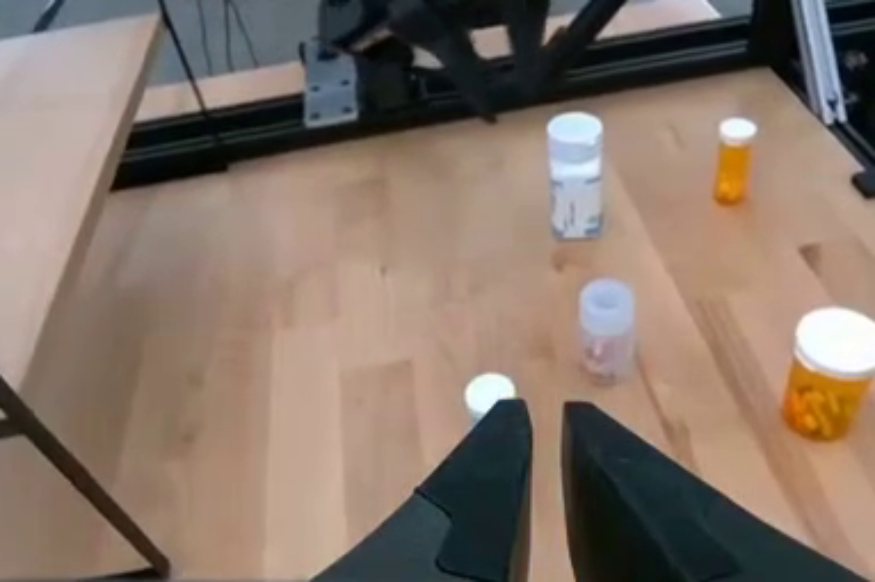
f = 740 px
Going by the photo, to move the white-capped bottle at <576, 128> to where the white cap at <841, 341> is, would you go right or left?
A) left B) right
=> B
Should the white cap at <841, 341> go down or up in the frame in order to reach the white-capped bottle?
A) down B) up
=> B
